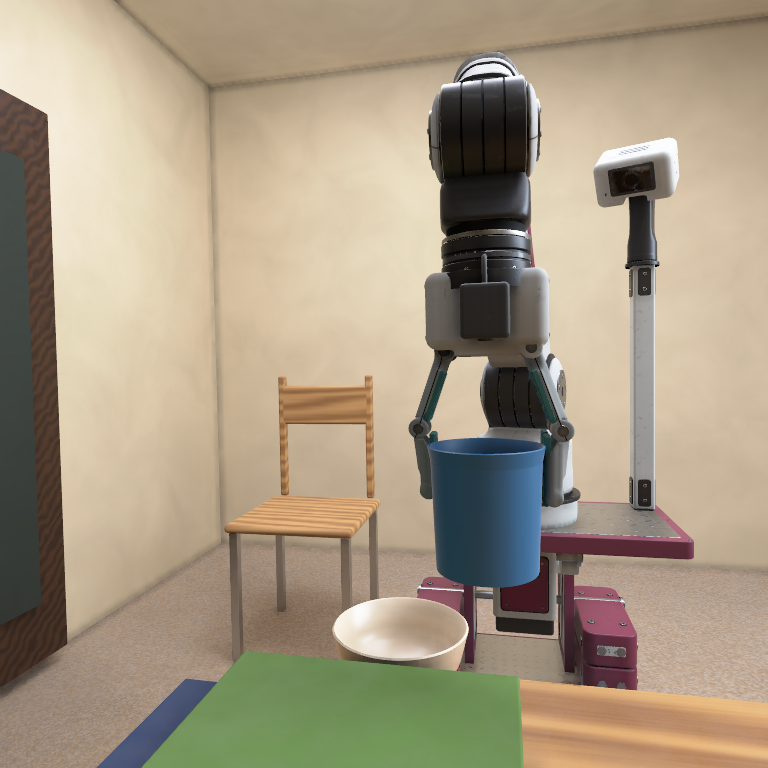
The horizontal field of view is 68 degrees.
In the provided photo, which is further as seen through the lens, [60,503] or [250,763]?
[60,503]

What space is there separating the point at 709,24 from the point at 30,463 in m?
3.419

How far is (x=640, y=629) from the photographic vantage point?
2.161 m

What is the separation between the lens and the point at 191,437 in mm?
3010

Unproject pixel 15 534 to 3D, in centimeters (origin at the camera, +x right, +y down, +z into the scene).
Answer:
(-115.3, 47.1, 178.2)

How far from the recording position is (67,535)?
2152 mm

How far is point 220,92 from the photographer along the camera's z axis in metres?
3.205

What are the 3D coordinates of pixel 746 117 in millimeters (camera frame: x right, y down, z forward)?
(1698, -1248, 2668)

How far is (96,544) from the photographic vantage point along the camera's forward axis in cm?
230.4

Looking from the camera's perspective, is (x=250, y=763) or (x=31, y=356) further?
(x=31, y=356)

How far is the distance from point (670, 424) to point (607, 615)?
1.672 meters

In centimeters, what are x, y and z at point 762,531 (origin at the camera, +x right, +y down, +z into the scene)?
(180.9, 70.5, 272.1)

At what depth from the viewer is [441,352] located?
1.338 feet

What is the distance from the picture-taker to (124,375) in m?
2.484

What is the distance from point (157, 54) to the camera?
108.07 inches

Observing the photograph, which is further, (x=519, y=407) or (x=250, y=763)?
(x=519, y=407)

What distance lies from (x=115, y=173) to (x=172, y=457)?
1.332 meters

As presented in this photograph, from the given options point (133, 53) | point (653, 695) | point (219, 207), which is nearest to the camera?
point (653, 695)

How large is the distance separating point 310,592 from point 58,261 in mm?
1710

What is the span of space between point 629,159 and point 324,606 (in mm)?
2120

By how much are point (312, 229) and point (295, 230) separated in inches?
3.88

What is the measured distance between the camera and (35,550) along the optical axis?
73.11 inches

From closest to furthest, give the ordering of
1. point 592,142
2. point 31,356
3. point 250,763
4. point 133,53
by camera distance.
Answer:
point 250,763 → point 31,356 → point 133,53 → point 592,142
